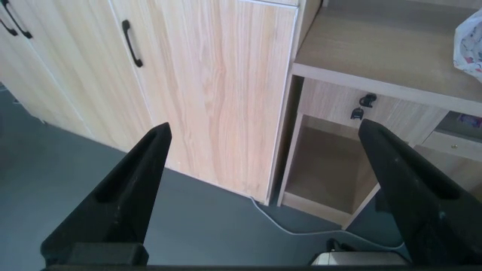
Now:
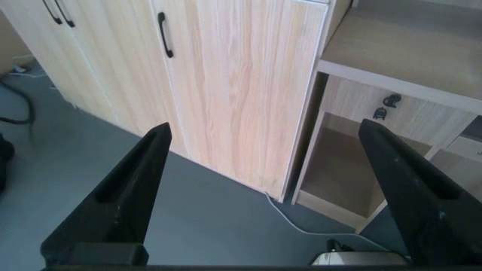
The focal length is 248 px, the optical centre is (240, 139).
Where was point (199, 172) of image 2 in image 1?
[182, 180]
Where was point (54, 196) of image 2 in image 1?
[25, 221]
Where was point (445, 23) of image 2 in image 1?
[412, 20]
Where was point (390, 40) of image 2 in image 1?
[362, 39]
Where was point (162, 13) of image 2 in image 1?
[126, 21]
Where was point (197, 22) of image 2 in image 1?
[165, 29]
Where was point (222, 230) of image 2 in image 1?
[209, 240]
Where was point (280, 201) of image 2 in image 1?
[266, 204]
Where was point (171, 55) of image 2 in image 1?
[140, 64]
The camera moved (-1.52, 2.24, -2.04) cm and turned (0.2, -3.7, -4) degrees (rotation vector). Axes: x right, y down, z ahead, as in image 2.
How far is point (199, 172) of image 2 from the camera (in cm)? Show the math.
Match in image 1: (182, 180)
Lens distortion: small
Without the rotation = (182, 180) rotated by (-0.2, 3.7, 4) degrees = (196, 177)
Parallax in y = 177 − 172 = 5 px, too small to triangulate
Depth ≈ 113.7 cm
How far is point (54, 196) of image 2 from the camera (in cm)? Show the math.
Match in image 1: (25, 221)
Lens distortion: small
Without the rotation = (25, 221) rotated by (-0.2, 3.7, 4) degrees = (47, 204)
Parallax in y = 204 − 196 = 8 px, too small to triangulate
Depth ≈ 102.0 cm
